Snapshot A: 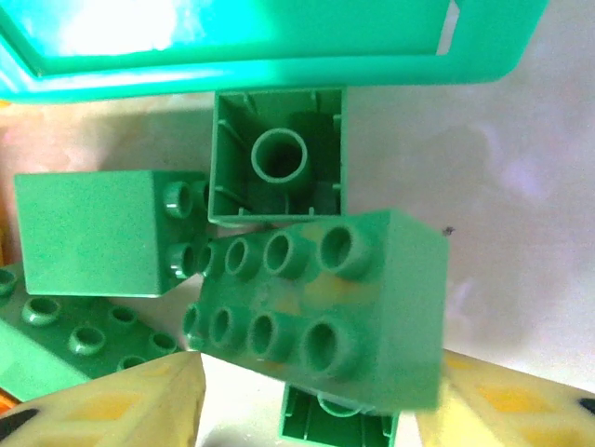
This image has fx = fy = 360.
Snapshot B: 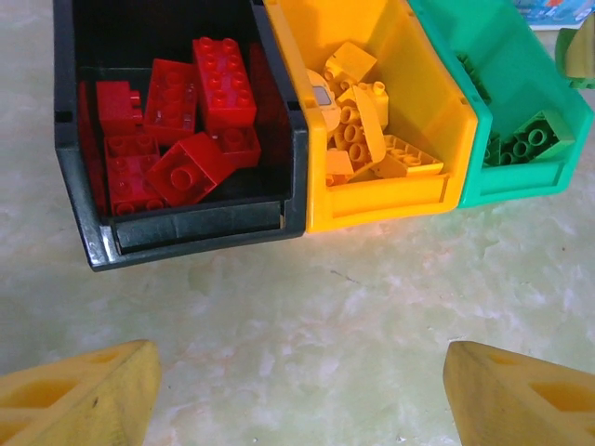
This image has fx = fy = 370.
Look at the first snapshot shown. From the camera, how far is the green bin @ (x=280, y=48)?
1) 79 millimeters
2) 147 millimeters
1) 79 millimeters
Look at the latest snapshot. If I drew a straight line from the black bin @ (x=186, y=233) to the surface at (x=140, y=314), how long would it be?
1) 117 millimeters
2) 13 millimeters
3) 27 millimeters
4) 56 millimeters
4) 56 millimeters
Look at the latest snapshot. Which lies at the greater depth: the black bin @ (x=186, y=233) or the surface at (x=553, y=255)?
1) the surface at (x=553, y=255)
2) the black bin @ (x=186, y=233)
1) the surface at (x=553, y=255)
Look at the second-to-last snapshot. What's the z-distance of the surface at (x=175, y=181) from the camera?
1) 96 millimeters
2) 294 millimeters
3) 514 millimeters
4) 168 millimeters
1) 96 millimeters
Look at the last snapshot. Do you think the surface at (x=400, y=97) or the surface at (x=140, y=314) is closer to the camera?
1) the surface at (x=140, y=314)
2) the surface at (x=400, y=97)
1) the surface at (x=140, y=314)
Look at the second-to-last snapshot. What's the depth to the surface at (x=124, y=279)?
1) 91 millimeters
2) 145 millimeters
1) 91 millimeters
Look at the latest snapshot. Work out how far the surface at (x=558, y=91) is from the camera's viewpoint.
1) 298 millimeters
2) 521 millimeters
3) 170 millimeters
1) 298 millimeters
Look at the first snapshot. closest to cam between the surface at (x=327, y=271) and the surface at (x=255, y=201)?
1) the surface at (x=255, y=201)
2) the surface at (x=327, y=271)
2) the surface at (x=327, y=271)
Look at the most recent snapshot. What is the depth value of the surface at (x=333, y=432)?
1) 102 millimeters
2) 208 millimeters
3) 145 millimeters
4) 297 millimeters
2) 208 millimeters
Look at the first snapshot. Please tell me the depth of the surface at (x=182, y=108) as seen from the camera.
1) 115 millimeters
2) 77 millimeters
1) 115 millimeters
